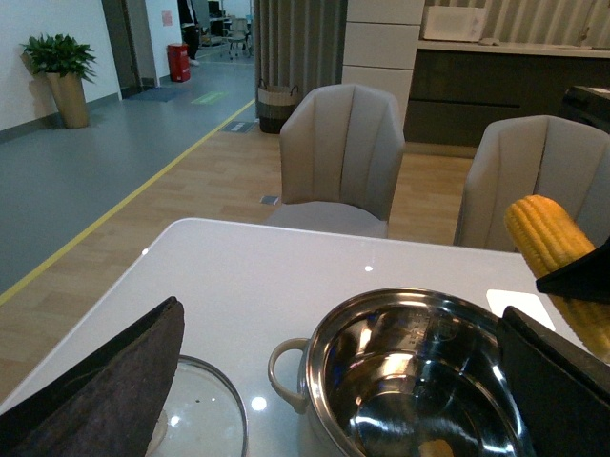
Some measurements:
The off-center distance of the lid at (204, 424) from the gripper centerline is 12.5 centimeters to the left.
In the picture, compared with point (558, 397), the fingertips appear higher.
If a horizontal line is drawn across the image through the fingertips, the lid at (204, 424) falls below it.
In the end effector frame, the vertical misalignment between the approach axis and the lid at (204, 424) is 34.5 centimeters down.
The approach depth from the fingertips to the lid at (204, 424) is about 19.5 centimeters.
